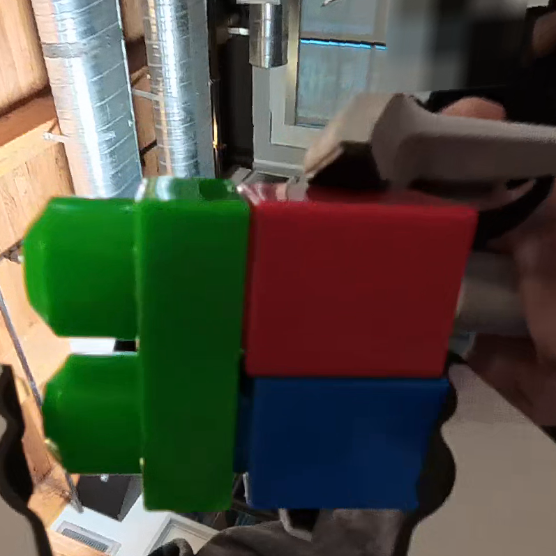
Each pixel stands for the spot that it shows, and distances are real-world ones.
What's the length of the vector from the spot at 418,270 to the spot at 524,132?
Answer: Roughly 4.4cm.
I need to know which of the spot at 54,386 and the spot at 497,534 is farther from the camera.
Answer: The spot at 54,386.
The spot at 371,128 is how far from the camera?
Answer: Roughly 10.4cm.
am i right that the spot at 418,270 is further from camera than the spot at 524,132
True or false?
Answer: False.
Please give distance of the spot at 497,534 from the spot at 54,386.
Answer: Roughly 8.5cm.
